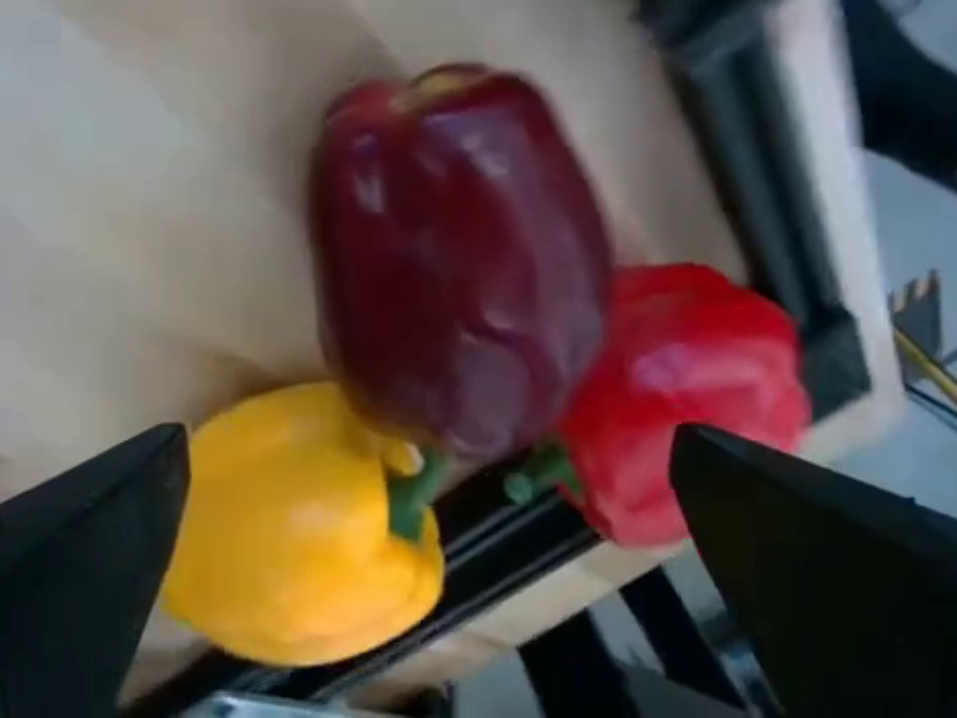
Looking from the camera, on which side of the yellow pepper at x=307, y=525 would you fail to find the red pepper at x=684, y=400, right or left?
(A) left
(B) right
(A)

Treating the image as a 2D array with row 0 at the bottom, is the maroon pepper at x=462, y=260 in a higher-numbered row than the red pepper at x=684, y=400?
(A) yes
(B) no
(A)

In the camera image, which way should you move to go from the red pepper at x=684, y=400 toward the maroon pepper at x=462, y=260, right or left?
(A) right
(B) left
(B)

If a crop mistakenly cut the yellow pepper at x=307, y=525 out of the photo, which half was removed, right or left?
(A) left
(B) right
(A)

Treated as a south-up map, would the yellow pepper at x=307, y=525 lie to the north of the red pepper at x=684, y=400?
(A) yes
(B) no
(A)

